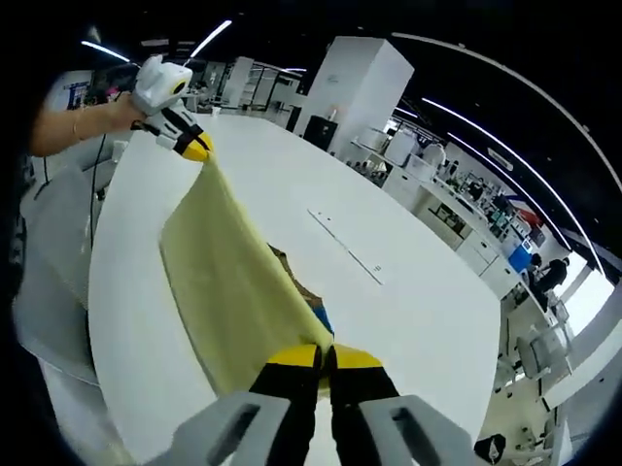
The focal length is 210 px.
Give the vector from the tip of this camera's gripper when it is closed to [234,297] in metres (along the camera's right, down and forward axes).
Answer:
(-0.089, -0.012, 0.041)

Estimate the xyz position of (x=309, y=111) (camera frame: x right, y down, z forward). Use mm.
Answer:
(-179, -2151, 2654)

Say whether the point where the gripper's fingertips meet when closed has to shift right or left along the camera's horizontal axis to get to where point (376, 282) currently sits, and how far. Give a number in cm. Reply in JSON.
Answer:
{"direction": "right", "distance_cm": 11.6}

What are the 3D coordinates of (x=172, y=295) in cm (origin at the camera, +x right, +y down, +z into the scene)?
(-22.5, 7.0, 24.6)

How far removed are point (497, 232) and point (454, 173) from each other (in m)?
2.363

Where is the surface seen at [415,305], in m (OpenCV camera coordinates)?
(0.228, 0.135, 0.446)

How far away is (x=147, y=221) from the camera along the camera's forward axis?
0.315 meters

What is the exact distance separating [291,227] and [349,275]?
0.179 metres

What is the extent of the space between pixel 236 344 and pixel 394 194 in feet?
7.899

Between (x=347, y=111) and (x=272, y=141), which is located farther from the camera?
(x=347, y=111)

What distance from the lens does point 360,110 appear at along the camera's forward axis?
2.367 m

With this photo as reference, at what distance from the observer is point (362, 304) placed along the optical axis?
38.9 cm

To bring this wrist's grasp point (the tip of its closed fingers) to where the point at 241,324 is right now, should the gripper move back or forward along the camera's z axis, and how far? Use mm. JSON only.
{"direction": "forward", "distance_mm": 34}

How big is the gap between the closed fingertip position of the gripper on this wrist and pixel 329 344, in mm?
12

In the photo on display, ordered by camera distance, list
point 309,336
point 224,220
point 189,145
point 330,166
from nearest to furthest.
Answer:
1. point 309,336
2. point 224,220
3. point 189,145
4. point 330,166

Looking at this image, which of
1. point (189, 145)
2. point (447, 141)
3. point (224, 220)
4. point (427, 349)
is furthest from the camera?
point (447, 141)

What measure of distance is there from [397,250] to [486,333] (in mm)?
431

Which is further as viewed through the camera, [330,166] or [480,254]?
[480,254]

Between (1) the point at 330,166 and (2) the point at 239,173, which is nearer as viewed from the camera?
(2) the point at 239,173

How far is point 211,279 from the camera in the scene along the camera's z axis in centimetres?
19.1

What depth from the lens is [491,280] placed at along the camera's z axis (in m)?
1.643

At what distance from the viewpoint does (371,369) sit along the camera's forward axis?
0.081m

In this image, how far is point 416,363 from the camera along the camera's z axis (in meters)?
0.318

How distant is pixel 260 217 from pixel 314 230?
137 mm

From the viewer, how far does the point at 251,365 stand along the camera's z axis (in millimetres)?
151

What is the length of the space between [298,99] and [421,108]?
3923 mm

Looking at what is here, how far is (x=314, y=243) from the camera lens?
0.477m
